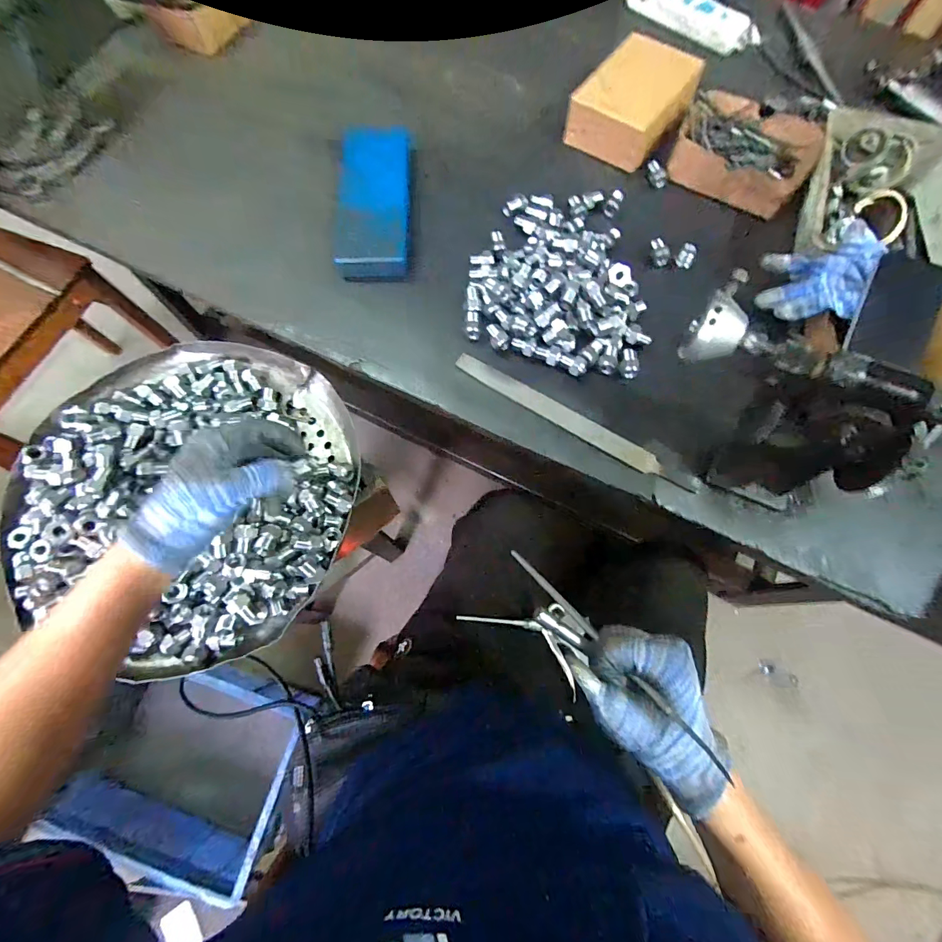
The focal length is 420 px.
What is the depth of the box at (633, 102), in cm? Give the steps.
Edge pixels: (659, 40), (602, 162)
Actual span ≈ 19.2 cm
Span in pixels = √((659 - 602)² + (162 - 40)²) = 135 px
Distance from the camera = focal length · actual span / span in pixels = 420 · 19.2 / 135 = 59.7 cm
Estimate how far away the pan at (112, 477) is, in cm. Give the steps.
Edge pixels: (0, 509), (353, 509)
Actual span ≈ 39.8 cm
Span in pixels = 353 - 0 = 353 px
Distance from the camera = focal length · actual span / span in pixels = 420 · 39.8 / 353 = 47.4 cm
